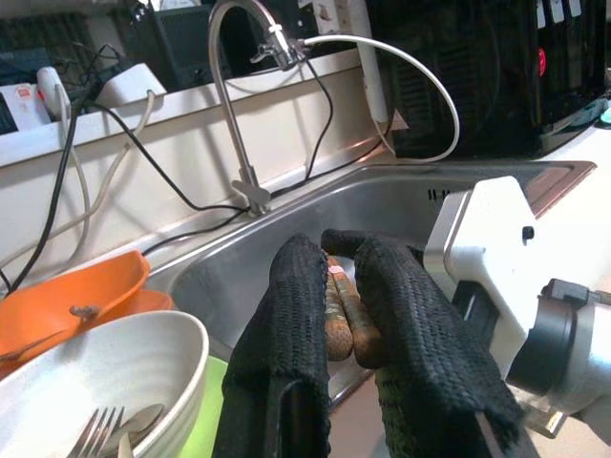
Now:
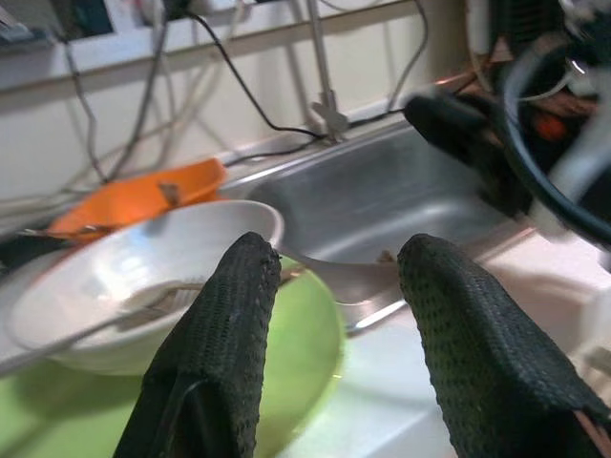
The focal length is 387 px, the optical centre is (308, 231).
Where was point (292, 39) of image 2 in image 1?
[207, 121]
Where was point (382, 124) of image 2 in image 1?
[303, 191]
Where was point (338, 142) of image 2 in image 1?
[262, 214]
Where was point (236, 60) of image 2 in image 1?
[151, 146]
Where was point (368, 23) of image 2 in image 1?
[279, 101]
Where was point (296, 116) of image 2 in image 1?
[217, 193]
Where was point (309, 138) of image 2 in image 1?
[233, 212]
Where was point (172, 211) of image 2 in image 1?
[89, 330]
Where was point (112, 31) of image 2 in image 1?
[14, 128]
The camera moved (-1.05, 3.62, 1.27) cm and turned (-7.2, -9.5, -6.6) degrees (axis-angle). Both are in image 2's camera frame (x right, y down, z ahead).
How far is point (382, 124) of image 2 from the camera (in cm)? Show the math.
Match in image 1: (303, 191)
Lens distortion: small
Corrected for the turn = (303, 191) rotated by (7.2, 9.5, 6.6) degrees = (376, 144)
Parallax in y = 144 - 124 = 20 px
Pixels from centre = 144 - 231 = -87 px
Depth = (focal length * move down - pixels from centre * move ahead) / parallax = (387 * 3.62 - (-87) * 1.27) / 20 = (1400.94 - (-110.49)) / 20 = 1511.43 / 20 = 75.6 cm
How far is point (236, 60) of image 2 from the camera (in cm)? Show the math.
Match in image 1: (151, 146)
Lens distortion: small
Corrected for the turn = (151, 146) rotated by (7.2, 9.5, 6.6) degrees = (230, 85)
Parallax in y = 85 - 60 = 25 px
Pixels from centre = 85 - 231 = -146 px
Depth = (focal length * move down - pixels from centre * move ahead) / parallax = (387 * 3.62 - (-146) * 1.27) / 25 = (1400.94 - (-185.42)) / 25 = 1586.36 / 25 = 63.5 cm
